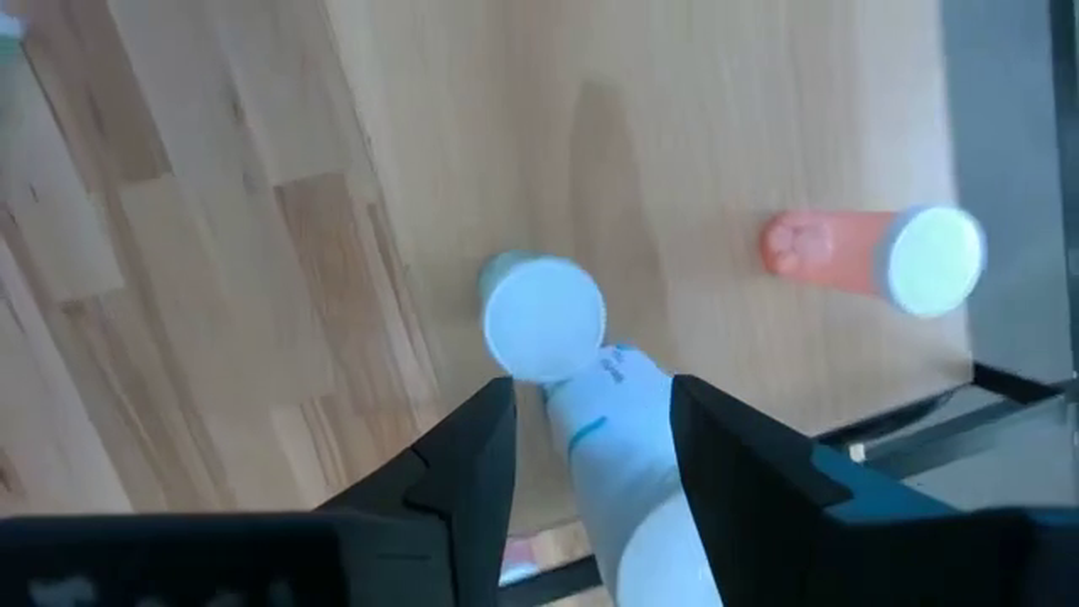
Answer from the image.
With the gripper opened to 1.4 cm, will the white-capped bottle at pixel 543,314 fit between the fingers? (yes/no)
no
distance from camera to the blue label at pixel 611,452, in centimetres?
The camera is 11.8 cm from the blue label at pixel 611,452.
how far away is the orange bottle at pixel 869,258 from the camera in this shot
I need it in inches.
It's 5.5 in away.
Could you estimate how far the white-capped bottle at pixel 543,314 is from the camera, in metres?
It's 0.115 m away.
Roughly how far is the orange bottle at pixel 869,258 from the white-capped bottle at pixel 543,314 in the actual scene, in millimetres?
About 87 mm, straight-line.
